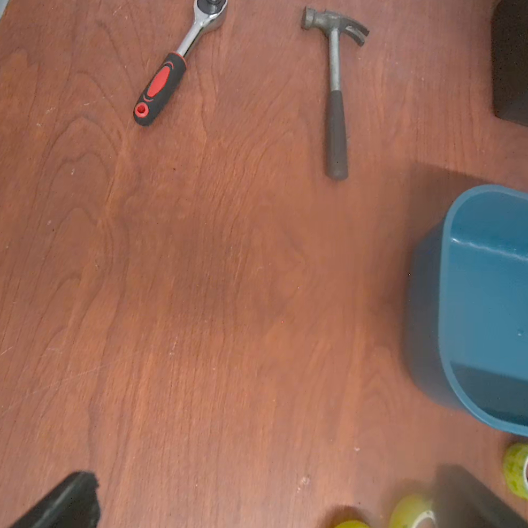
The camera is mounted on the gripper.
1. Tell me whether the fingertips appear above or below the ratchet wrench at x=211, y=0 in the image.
below
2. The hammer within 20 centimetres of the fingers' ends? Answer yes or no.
no
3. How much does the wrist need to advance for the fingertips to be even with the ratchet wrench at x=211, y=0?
34.3 centimetres
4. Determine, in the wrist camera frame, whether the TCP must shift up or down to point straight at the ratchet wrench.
up
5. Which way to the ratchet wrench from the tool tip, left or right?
left
